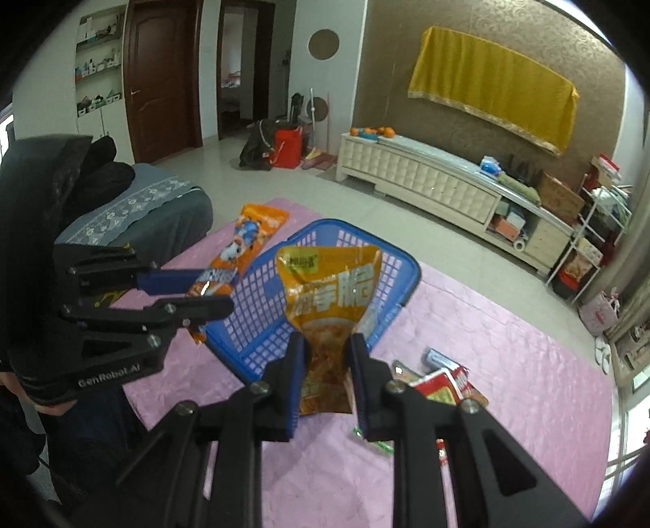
Say the depth of pixel x=342, y=300. Answer in cm. Tell me briefly. That's 11.2 cm.
From where this photo was taken, how far away is the yellow-orange snack pouch at x=331, y=293, in cm? Tell me briefly. I'd estimate 11.2 cm.
Given the long pack at x=244, y=248 and pixel x=370, y=148, return the one closer to the camera. Tell me briefly. The long pack at x=244, y=248 is nearer.
